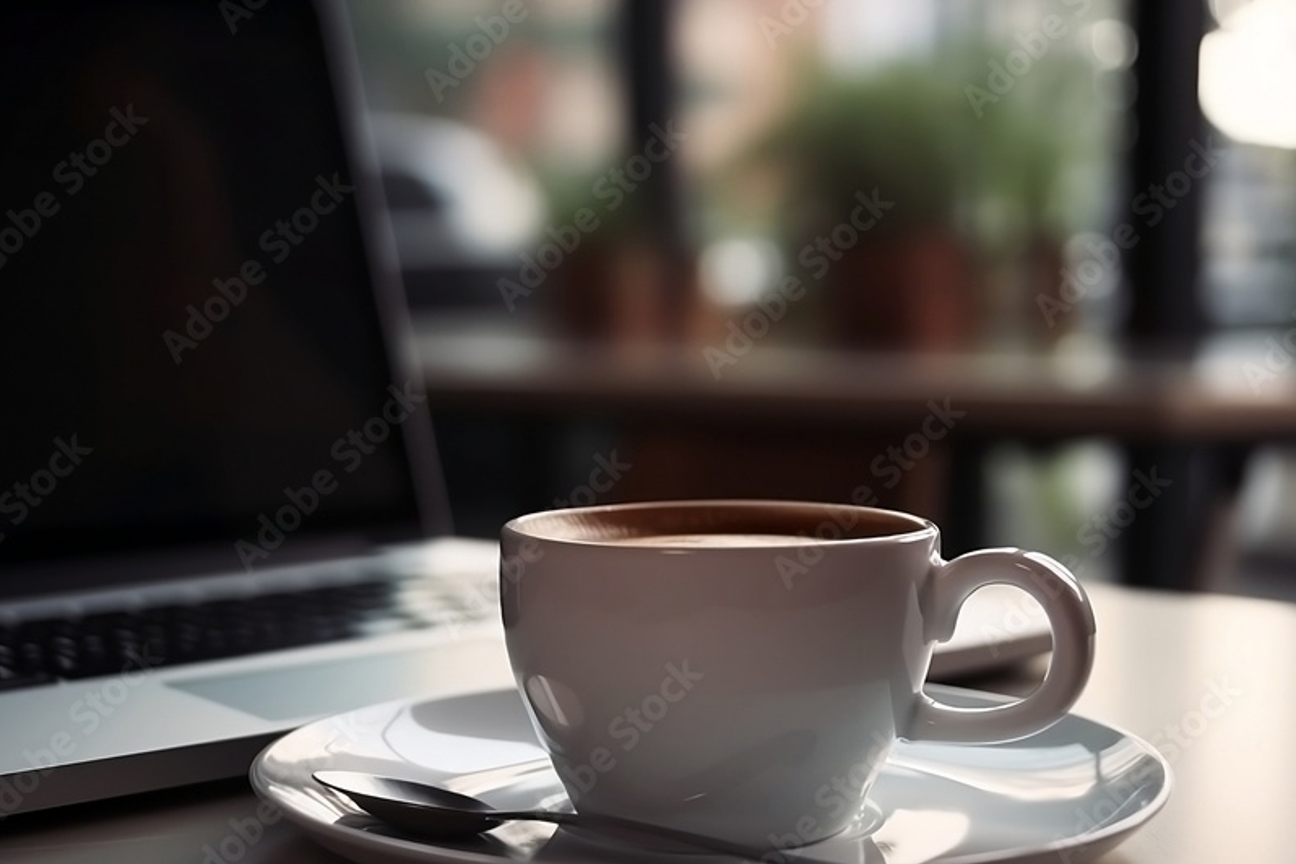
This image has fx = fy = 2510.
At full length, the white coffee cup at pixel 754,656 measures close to 10.0 cm.
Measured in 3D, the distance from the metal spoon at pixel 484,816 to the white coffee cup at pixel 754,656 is 5.3 cm.
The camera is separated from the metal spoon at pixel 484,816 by 42.0 cm.
